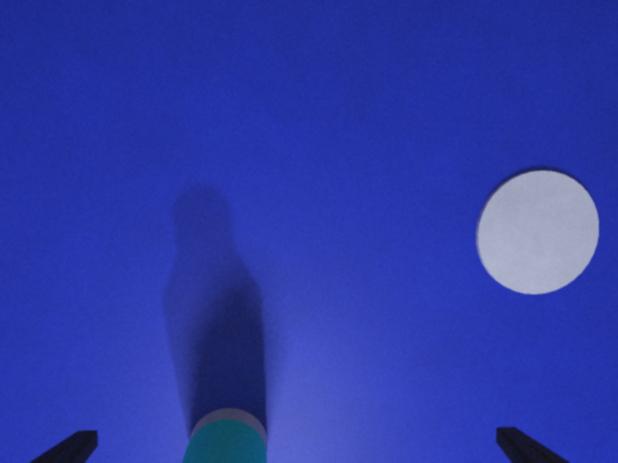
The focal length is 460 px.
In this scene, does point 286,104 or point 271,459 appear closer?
point 286,104

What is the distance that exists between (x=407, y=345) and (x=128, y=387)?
0.203 meters

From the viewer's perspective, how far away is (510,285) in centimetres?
32.9

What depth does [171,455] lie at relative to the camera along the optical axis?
335 mm

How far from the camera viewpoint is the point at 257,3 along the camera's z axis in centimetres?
29.6

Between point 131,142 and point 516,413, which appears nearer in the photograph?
point 131,142

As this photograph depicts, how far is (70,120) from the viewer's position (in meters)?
0.299

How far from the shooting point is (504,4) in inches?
12.05

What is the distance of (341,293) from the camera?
0.326 meters

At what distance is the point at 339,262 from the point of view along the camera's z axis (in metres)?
0.323

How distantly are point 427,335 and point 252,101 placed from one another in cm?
20.7

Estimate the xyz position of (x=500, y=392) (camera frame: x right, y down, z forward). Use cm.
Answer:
(14.5, 12.2, 34.4)

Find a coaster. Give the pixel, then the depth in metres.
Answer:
[537, 231], 0.325 metres

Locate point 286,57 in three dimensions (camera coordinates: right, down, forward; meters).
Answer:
(-0.015, -0.116, 0.302)

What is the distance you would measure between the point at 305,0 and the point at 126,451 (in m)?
0.340

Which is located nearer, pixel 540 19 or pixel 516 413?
pixel 540 19

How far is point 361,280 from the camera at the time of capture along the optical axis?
0.326 metres

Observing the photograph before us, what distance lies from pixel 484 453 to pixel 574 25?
0.318 m
